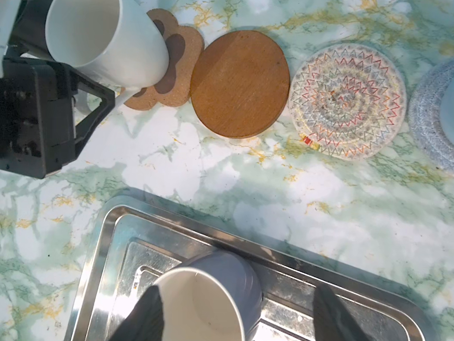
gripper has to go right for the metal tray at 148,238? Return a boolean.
false
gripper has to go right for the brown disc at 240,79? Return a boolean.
true
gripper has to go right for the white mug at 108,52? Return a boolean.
false
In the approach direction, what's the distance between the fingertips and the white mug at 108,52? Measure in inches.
Something like 7.1in.
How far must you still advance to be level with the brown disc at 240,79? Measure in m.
0.239m forward.
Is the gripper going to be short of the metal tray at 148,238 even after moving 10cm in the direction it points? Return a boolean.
true
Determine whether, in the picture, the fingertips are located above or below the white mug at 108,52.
In the picture, the fingertips are below the white mug at 108,52.
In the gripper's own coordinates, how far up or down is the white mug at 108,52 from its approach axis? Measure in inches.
Move 1.5in up.
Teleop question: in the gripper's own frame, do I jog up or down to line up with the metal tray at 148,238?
Move down.
